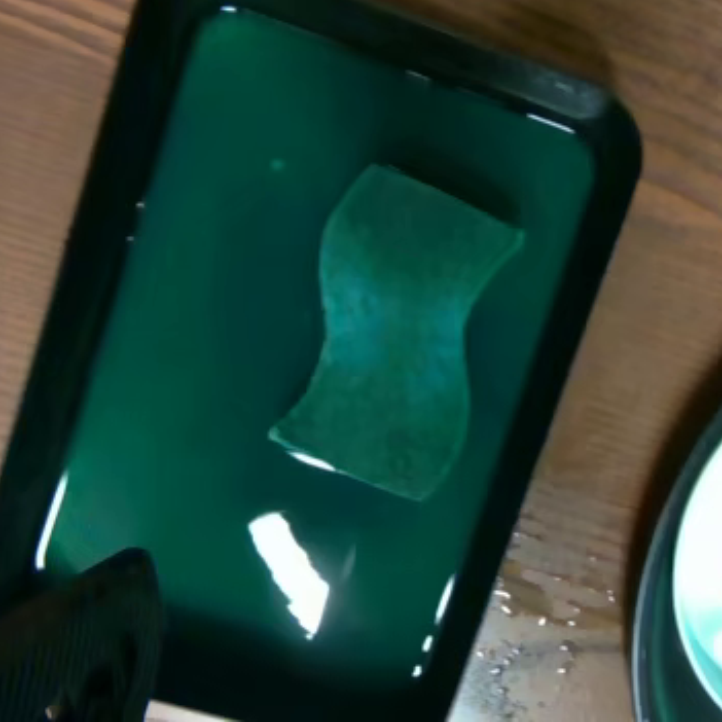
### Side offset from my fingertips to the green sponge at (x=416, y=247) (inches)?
I'd say 0.6 in to the left.

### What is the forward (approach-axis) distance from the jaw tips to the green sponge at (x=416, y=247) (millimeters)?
The green sponge at (x=416, y=247) is 175 mm ahead.

